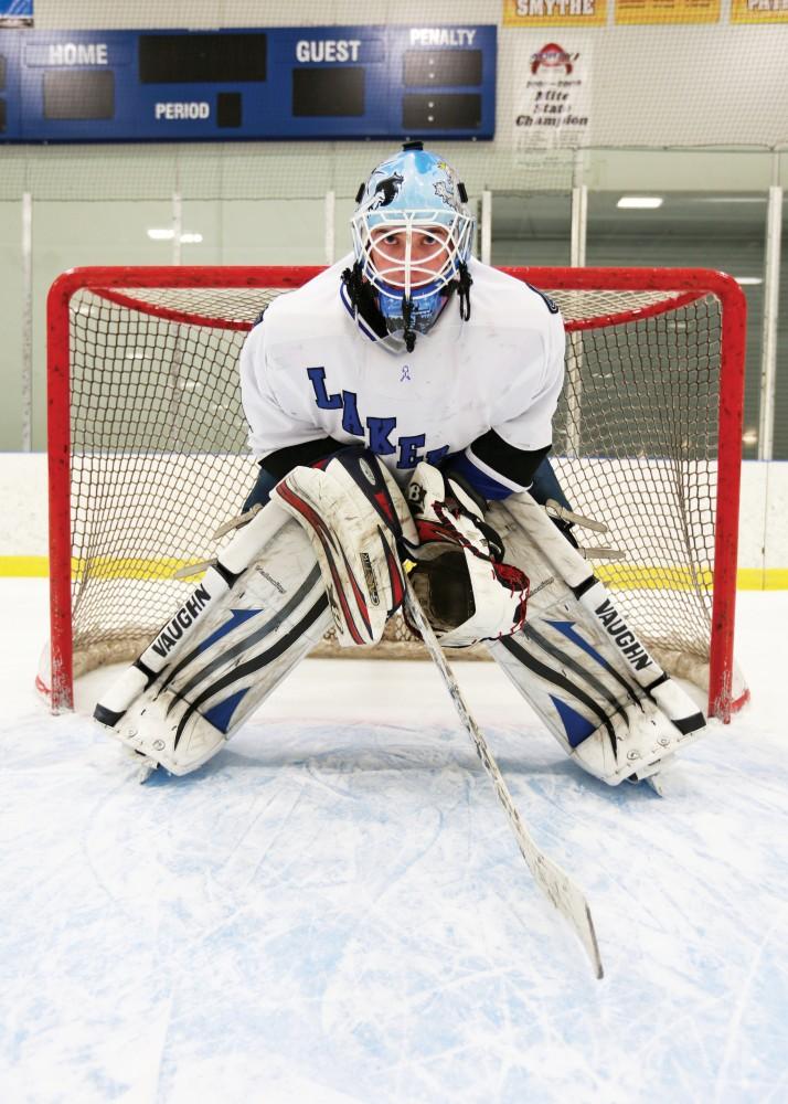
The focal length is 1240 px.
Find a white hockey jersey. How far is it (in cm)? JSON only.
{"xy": [404, 386], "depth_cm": 245.9}
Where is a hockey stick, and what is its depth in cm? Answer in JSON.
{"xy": [521, 832], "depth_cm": 214.8}
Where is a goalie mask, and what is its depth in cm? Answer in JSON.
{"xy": [412, 241], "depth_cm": 235.0}
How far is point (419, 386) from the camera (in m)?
2.46
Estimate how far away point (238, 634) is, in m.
2.63
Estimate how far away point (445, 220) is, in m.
2.35
